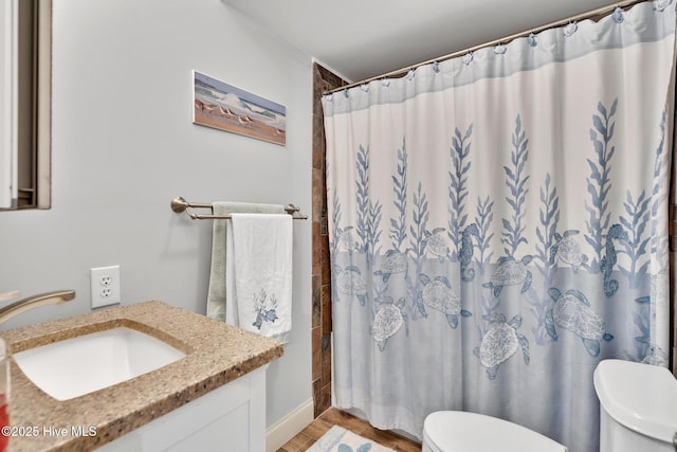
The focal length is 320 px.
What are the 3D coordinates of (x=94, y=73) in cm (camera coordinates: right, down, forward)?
(-78, -49, 101)

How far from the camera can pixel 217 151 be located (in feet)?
4.48

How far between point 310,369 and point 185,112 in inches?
58.9

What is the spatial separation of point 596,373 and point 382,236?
39.3 inches

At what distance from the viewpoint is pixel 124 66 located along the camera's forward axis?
3.54ft

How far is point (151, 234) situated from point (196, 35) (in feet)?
2.70

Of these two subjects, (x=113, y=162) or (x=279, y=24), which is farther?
(x=279, y=24)

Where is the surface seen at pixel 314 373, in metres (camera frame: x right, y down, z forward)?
(-0.14, 0.88, 1.88)

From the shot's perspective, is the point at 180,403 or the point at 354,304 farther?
the point at 354,304

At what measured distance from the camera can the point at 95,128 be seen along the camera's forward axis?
3.33 feet

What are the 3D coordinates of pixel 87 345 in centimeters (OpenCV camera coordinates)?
(-70, 33, 88)

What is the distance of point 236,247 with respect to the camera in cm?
131

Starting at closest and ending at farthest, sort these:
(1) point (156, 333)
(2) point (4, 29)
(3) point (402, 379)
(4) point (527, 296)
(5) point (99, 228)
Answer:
(2) point (4, 29)
(1) point (156, 333)
(5) point (99, 228)
(4) point (527, 296)
(3) point (402, 379)

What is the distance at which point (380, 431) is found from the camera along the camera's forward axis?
1.78 meters

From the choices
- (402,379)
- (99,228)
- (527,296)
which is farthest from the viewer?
(402,379)

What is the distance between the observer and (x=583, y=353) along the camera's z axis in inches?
48.3

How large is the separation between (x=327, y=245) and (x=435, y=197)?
28.7 inches

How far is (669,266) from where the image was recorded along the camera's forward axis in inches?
43.5

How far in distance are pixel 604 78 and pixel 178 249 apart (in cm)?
176

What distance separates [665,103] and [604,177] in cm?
29

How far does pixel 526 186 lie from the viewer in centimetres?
133

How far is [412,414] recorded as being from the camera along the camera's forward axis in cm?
165
